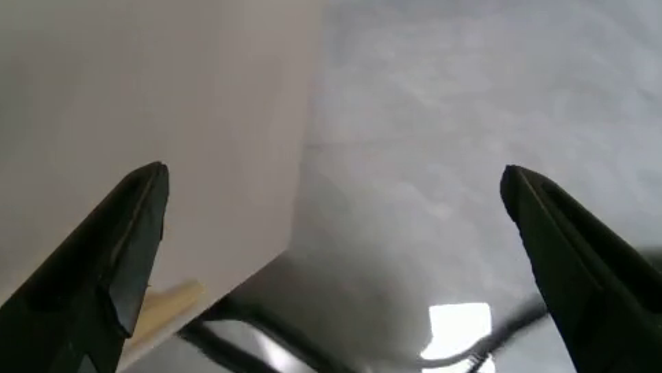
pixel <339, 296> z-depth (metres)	0.743
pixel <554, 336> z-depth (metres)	0.725
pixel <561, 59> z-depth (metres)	0.718
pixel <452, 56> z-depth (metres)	0.731
